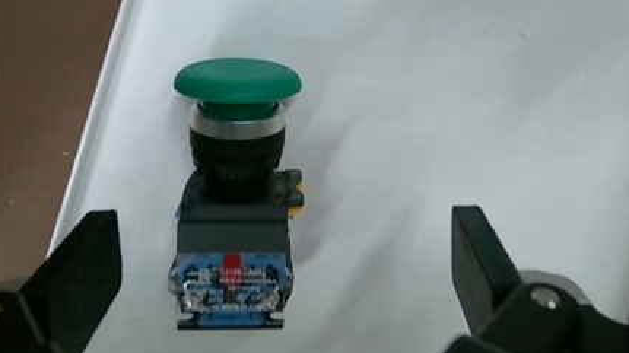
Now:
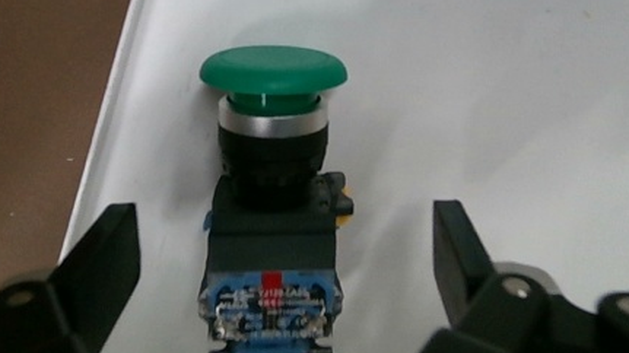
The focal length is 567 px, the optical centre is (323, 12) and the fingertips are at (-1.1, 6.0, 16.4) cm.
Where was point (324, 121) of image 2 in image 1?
[281, 125]
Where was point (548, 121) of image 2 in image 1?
[486, 129]
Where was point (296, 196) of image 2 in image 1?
[255, 189]
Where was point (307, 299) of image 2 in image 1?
[262, 278]
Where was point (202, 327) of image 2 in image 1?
[171, 300]
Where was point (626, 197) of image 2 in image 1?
[557, 198]
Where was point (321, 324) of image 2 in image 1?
[275, 300]
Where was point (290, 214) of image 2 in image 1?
[249, 205]
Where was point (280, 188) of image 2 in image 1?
[240, 183]
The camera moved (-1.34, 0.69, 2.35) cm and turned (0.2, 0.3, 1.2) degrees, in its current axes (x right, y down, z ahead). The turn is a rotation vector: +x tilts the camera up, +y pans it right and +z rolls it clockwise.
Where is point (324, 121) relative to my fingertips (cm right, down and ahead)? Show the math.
Match in image 1: (281, 125)
Lens distortion: small
Corrected for the turn = (281, 125) rotated by (-0.2, -0.3, -1.2) degrees = (280, 128)
Shift in x = 280 − 324 = -44 px
Pixels from centre = 280 − 323 = -43 px
Depth = (focal length × move right − pixels from centre × move ahead) / shift = (567 × (-1.34) − (-43) × 2.35) / (-44) = (-759.78 − (-101.05)) / (-44) = -658.73 / (-44) = 15.0 cm
Right of the camera = (x − centre x) × depth / focal length = (324 − 323) × 15.0 / 567 = 0.0 cm
Down from the camera = (y − centre y) × depth / focal length = (121 − 12) × 15.0 / 567 = 2.9 cm
From the fingertips = (right, down, depth) − fingertips = (0.0, 2.9, 15.0) − (-1.1, 6.0, 16.4) = (1.1, -3.1, -1.4) cm
Is that point where the fingertips would close? no
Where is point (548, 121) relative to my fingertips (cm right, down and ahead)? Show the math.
Match in image 1: (486, 129)
Lens distortion: small
Corrected for the turn = (486, 129) rotated by (-0.2, -0.3, -1.2) degrees = (485, 127)
Shift in x = 485 − 548 = -63 px
Pixels from centre = 485 − 323 = 162 px
Depth = (focal length × move right − pixels from centre × move ahead) / shift = (567 × (-1.34) − 162 × 2.35) / (-63) = (-759.78 − 380.7) / (-63) = -1140.48 / (-63) = 18.1 cm
Right of the camera = (x − centre x) × depth / focal length = (548 − 323) × 18.1 / 567 = 7.2 cm
Down from the camera = (y − centre y) × depth / focal length = (121 − 12) × 18.1 / 567 = 3.5 cm
From the fingertips = (right, down, depth) − fingertips = (7.2, 3.5, 18.1) − (-1.1, 6.0, 16.4) = (8.3, -2.5, 1.7) cm
Is that point where the fingertips would close? no
